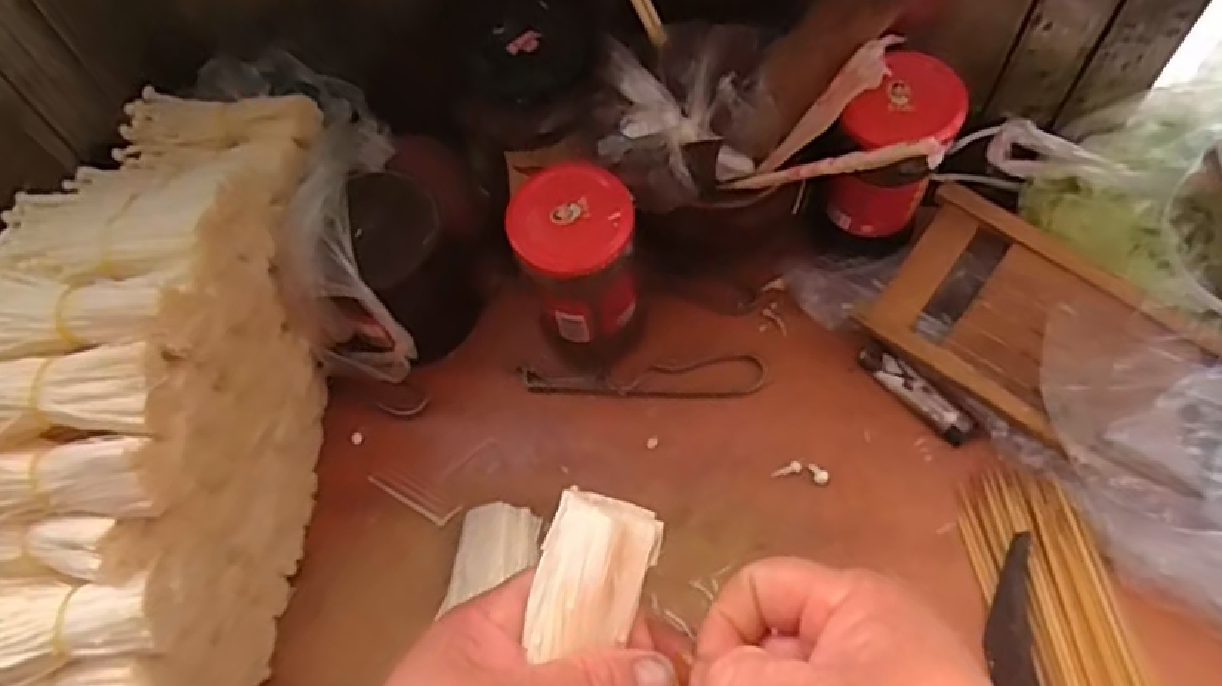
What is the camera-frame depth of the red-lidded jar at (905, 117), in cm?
48.5
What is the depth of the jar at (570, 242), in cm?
49.4
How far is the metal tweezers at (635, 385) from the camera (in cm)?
54.0
